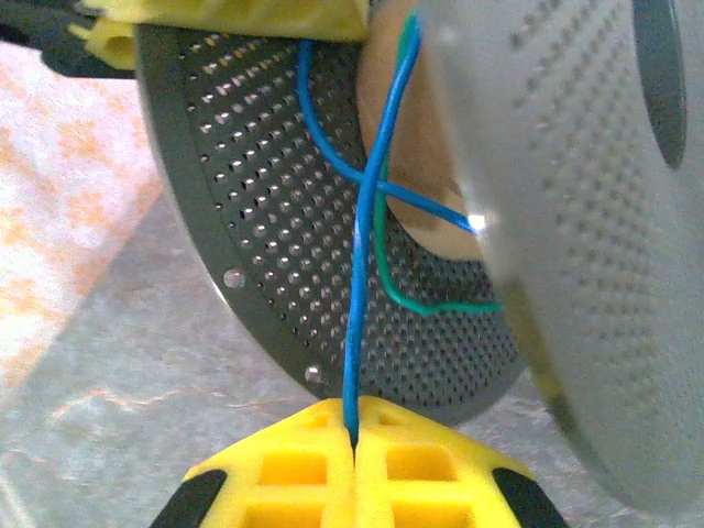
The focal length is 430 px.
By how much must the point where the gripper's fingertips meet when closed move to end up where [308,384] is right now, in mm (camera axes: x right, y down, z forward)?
(-11, -8, 1)

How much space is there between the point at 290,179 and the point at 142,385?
1.289ft

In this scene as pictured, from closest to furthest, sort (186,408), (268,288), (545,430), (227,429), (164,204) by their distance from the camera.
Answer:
(268,288) → (545,430) → (227,429) → (186,408) → (164,204)

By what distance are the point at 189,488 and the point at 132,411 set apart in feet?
1.325

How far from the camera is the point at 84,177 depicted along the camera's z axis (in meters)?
0.574

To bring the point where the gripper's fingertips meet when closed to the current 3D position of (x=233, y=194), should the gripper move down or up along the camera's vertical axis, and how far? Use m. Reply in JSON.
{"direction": "up", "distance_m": 0.049}

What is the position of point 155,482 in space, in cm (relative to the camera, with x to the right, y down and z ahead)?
(-16.4, 18.2, 34.9)

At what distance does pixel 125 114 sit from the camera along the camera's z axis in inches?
23.56

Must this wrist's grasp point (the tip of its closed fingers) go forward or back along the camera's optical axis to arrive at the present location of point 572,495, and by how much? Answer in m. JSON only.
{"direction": "forward", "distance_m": 0.134}

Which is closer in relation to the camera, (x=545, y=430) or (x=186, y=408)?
(x=545, y=430)

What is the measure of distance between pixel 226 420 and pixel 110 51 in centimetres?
32.4

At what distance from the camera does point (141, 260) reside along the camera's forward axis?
0.523 metres

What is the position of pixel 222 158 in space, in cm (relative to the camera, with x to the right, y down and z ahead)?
(-2.8, -2.1, 8.8)

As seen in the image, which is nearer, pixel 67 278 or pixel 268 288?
pixel 268 288

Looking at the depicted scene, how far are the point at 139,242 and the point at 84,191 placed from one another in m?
0.121

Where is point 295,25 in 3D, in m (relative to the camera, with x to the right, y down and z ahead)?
(-0.013, -0.050, 0.092)

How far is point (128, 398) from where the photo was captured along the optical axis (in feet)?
1.351

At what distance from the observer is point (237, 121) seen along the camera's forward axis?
0.299ft

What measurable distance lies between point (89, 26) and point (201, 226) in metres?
0.038

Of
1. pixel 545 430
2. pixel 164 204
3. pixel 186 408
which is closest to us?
pixel 545 430

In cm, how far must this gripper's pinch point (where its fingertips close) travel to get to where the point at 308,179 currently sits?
5.6

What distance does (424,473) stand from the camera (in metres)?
0.073

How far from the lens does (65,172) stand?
55.7cm

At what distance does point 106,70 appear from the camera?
3.48 inches

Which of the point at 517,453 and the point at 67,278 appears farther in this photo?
the point at 67,278

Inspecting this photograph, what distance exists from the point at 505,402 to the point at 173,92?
253 mm

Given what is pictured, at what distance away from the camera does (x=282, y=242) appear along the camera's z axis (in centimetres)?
9.5
